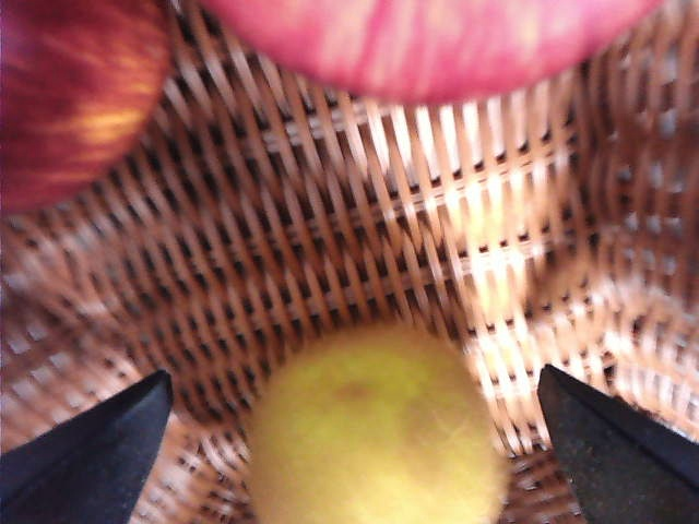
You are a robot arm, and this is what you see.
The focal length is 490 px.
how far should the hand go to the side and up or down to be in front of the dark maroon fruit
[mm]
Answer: left 41 millimeters, then up 69 millimeters
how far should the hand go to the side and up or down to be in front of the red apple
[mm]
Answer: right 7 millimeters, then up 74 millimeters
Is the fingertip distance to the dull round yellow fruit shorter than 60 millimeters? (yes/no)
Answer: yes
